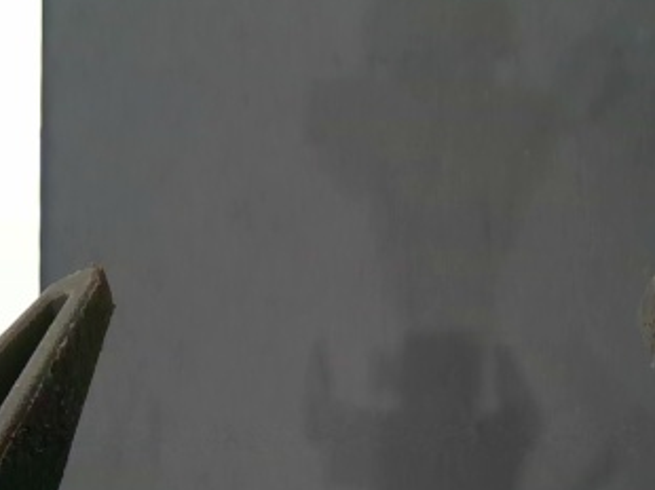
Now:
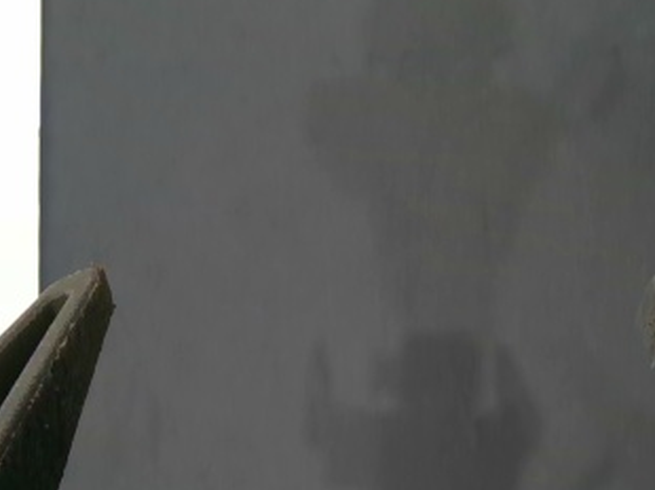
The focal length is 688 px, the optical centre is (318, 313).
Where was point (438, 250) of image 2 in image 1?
[439, 251]
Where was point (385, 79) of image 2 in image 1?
[387, 79]
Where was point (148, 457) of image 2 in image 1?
[149, 458]
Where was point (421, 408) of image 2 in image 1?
[422, 409]
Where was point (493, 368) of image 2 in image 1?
[494, 369]
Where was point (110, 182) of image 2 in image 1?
[111, 182]
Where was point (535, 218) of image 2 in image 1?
[537, 220]
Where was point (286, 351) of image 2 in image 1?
[287, 352]
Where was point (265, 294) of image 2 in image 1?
[266, 295]
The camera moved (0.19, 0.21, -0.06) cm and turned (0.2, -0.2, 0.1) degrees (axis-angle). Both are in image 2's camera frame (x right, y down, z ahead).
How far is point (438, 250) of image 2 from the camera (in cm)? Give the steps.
Same point in image 1: (439, 251)
Lens distortion: small
With the camera's turn undone = (439, 251) rotated by (-0.2, 0.2, -0.1) degrees = (441, 253)
Disparity in x = 441 - 438 = 3 px, too small to triangulate
Estimated depth: about 40.6 cm
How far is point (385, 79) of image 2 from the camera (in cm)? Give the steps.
Same point in image 1: (387, 79)
Lens distortion: small
With the camera's turn undone = (387, 79) rotated by (-0.2, 0.2, -0.1) degrees = (389, 81)
Disparity in x = 389 - 385 = 4 px, too small to triangulate
Estimated depth: about 41.1 cm
